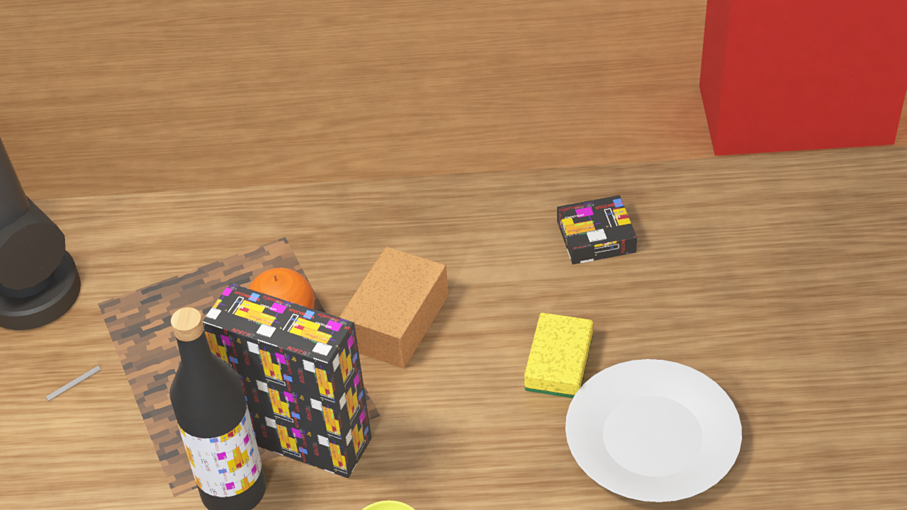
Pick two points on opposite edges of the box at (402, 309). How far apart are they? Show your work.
True size ≈ 9.8 cm
Endpoints: (361, 284), (429, 325)
Size in the image = sqrt((429 - 361)^2 + (325 - 284)^2) = 79 px
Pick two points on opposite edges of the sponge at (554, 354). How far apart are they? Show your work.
True size ≈ 6.7 cm
Endpoints: (531, 349), (586, 361)
Size in the image = sqrt((586 - 531)^2 + (361 - 349)^2) = 56 px
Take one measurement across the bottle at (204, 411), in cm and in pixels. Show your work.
True size ≈ 7.4 cm
Endpoints: (176, 419), (246, 401)
Size in the image = sqrt((246 - 176)^2 + (419 - 401)^2) = 72 px
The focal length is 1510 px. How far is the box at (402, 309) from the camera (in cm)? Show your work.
Distance from the camera = focal length * true size / size in the image = 1510 * 9.8 / 79 = 187.3 cm
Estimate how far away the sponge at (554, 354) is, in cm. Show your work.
Distance from the camera = focal length * true size / size in the image = 1510 * 6.7 / 56 = 180.7 cm
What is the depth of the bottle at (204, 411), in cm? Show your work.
Distance from the camera = focal length * true size / size in the image = 1510 * 7.4 / 72 = 155.2 cm
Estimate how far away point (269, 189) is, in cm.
205.9
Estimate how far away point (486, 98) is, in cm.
350.5
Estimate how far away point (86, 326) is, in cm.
190.8
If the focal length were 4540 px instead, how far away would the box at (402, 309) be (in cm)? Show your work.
Distance from the camera = focal length * true size / size in the image = 4540 * 9.8 / 79 = 563.2 cm
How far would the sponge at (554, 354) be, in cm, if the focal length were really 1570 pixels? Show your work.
Distance from the camera = focal length * true size / size in the image = 1570 * 6.7 / 56 = 187.8 cm
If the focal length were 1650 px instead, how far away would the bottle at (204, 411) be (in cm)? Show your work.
Distance from the camera = focal length * true size / size in the image = 1650 * 7.4 / 72 = 169.6 cm
